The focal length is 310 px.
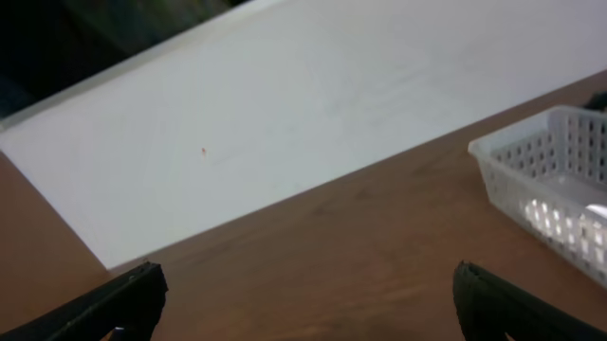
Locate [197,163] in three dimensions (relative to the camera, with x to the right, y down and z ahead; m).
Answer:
(-0.220, -0.016, 0.628)

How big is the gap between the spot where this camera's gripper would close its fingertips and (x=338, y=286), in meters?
0.319

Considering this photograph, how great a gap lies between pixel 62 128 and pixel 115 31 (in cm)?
21.7

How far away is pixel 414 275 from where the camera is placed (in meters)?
0.358

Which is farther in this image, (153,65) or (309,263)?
(153,65)

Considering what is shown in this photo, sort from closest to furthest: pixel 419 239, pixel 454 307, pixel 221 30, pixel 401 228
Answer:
pixel 454 307, pixel 419 239, pixel 401 228, pixel 221 30

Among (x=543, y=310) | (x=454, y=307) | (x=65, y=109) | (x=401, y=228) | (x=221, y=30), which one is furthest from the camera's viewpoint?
(x=65, y=109)

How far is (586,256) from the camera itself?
26.7 centimetres

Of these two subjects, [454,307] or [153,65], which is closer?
[454,307]

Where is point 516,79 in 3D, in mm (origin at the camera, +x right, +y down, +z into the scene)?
(407, -178, 588)

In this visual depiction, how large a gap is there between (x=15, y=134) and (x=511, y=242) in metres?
0.856

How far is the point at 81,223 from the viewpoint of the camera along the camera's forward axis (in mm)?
677

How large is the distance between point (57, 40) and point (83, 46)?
0.050m

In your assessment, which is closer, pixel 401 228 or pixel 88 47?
pixel 401 228

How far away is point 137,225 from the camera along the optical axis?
0.681 m

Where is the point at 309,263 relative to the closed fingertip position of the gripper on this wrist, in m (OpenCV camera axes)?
(0.007, 0.102, 0.356)

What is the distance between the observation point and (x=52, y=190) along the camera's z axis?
0.647 m

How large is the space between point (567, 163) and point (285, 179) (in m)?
0.456

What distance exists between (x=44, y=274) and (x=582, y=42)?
112.4cm

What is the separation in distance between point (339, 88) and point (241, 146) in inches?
8.70

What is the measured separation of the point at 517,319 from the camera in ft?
0.216

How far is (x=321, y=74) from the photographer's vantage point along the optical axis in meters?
0.565

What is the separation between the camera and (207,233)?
678 mm

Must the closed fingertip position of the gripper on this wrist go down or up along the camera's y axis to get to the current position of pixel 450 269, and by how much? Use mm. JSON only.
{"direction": "down", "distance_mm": 77}

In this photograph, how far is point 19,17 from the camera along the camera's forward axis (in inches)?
22.70

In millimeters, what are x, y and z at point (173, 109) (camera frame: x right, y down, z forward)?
(-254, -118, 588)

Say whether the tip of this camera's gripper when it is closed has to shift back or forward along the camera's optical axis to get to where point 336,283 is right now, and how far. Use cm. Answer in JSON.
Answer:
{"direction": "forward", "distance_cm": 30.2}
